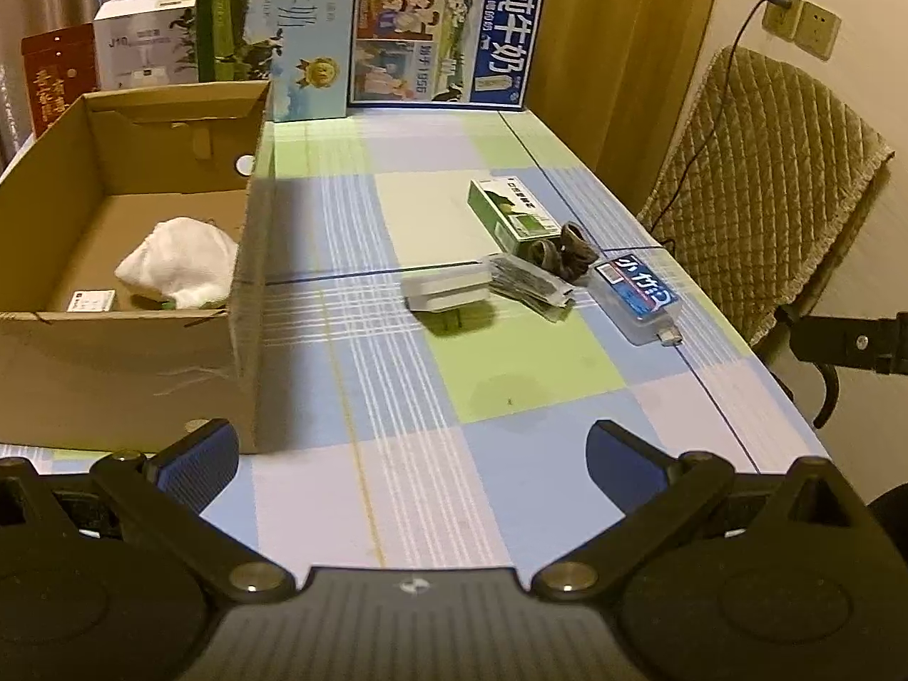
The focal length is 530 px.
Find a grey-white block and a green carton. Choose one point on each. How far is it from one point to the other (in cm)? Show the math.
Grey-white block: at (447, 287), depth: about 40.8 cm
Green carton: at (510, 210), depth: about 53.3 cm
Offset in the image plane: about 10.8 cm
Depth offset = 53.3 - 40.8 = 12.5 cm
Straight-line distance = sqrt(offset in the image plane^2 + depth offset^2) = sqrt(10.8^2 + 12.5^2) = 16.5 cm
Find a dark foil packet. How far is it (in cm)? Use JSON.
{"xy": [531, 279], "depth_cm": 46.5}
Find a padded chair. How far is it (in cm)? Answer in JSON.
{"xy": [763, 199], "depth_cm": 80.0}
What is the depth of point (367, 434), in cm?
35.6
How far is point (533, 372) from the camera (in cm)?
41.5
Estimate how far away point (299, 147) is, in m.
0.655
